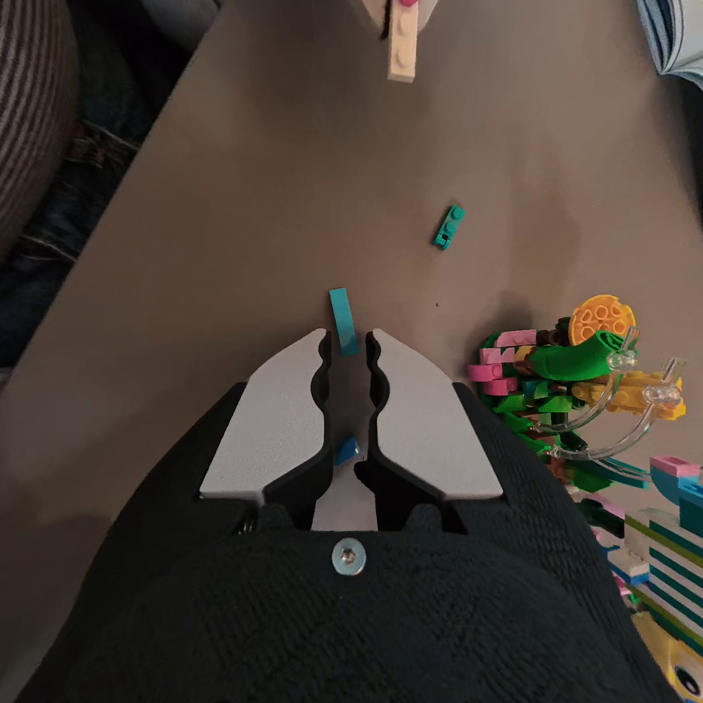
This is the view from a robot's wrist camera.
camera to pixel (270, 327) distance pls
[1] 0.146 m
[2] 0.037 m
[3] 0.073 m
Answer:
1
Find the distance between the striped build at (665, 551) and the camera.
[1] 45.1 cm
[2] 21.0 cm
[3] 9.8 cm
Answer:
3
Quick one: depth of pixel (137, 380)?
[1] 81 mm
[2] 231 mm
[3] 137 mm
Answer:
3
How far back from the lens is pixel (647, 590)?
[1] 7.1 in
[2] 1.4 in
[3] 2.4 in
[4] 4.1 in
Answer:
4
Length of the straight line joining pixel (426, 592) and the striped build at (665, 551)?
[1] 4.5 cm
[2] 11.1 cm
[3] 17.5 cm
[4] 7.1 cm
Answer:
2
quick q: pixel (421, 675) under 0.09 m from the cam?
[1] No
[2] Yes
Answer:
2
